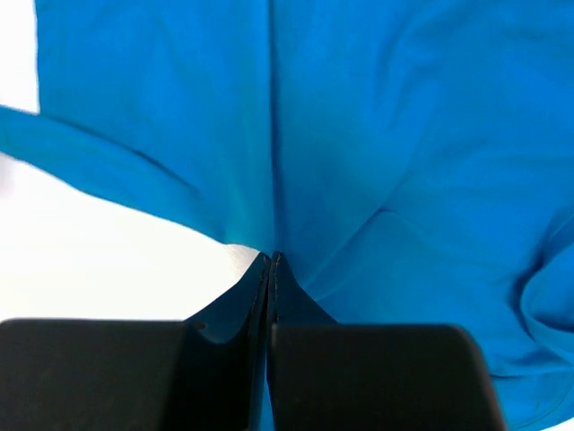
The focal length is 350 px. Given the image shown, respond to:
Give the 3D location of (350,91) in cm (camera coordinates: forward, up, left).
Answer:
(22.7, 8.4, -4.1)

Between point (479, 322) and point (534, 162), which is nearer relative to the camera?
point (534, 162)

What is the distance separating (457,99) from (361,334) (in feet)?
0.74

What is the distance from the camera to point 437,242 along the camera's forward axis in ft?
0.79

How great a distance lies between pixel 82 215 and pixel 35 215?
0.05 metres

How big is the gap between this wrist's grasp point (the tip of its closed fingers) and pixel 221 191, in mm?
122

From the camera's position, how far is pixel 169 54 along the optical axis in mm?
245

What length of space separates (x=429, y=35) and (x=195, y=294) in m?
0.25

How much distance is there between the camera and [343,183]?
0.24 meters

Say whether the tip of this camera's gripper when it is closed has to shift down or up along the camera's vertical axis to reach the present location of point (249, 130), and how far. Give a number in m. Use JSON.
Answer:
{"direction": "up", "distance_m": 0.078}

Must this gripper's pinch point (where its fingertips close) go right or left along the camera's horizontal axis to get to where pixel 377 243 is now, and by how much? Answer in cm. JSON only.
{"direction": "right", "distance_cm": 7.0}

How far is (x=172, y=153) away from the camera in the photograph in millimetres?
260

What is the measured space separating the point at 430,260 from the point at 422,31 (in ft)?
0.48

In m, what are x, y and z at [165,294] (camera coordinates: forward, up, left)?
(0.301, -0.064, 0.105)

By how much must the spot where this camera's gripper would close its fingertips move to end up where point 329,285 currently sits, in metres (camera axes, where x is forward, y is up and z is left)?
(0.111, -0.031, -0.038)

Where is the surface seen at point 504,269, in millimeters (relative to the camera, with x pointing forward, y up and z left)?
(236, -33, -148)

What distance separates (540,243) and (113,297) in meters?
0.34

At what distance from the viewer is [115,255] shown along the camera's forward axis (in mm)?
302

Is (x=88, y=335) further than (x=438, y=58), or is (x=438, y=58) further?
(x=438, y=58)

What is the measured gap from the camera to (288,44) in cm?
22.6

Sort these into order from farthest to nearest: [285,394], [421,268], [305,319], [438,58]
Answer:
[421,268]
[438,58]
[305,319]
[285,394]

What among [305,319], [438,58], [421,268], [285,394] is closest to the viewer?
[285,394]

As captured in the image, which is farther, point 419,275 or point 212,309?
point 419,275

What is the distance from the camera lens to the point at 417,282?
25.0 cm

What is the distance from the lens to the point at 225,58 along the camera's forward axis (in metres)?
0.23

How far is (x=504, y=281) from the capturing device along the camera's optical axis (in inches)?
9.39

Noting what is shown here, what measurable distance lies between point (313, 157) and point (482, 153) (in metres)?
0.11
